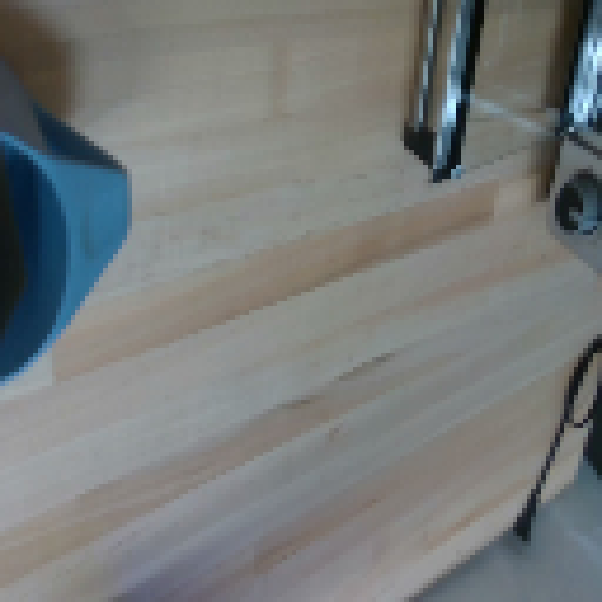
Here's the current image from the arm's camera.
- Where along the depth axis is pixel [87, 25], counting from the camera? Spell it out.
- Thirty centimetres.
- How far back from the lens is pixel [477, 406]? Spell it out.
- Sixty-six centimetres.
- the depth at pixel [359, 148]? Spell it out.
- Forty-three centimetres.
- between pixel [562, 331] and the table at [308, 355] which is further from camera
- Pixel [562, 331].
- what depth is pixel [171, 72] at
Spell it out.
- Thirty-four centimetres.
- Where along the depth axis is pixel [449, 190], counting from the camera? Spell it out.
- Fifty centimetres.
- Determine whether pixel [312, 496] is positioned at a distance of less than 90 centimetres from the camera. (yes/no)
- Yes.
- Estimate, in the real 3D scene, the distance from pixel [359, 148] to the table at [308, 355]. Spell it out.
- Thirteen centimetres.
